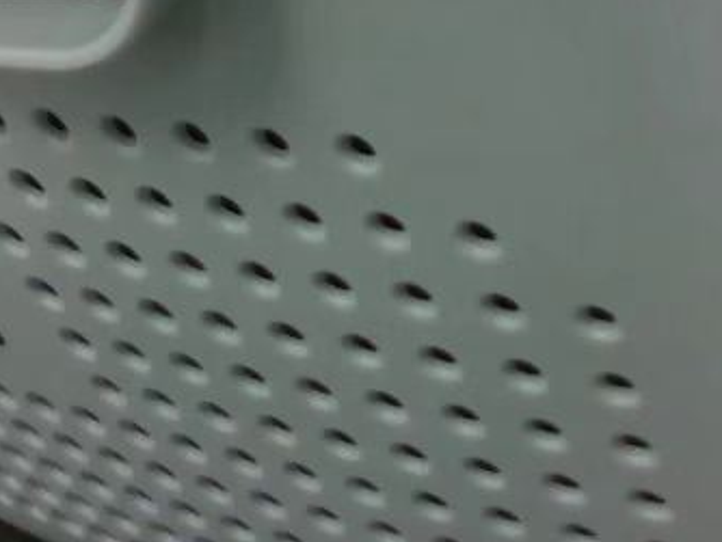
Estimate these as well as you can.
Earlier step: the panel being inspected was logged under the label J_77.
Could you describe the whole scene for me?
A plain, light grey panel fills nearly the whole view, seen at an angle and slightly blurry. Many small holes run across it in rows, crowding together toward the lower left, while the upper right is left blank. A paler rounded edge shows in the top left corner.

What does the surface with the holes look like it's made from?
It looks like smooth moulded plastic, though it could be painted metal.

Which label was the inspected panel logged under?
J_77

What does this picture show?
It shows a close-up of a pale grey surface dotted with rows of small dark holes, with part of a rounded, raised or recessed edge at the top left.

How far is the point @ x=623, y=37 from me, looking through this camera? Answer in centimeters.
10.6 centimeters.

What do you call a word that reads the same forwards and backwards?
A palindrome

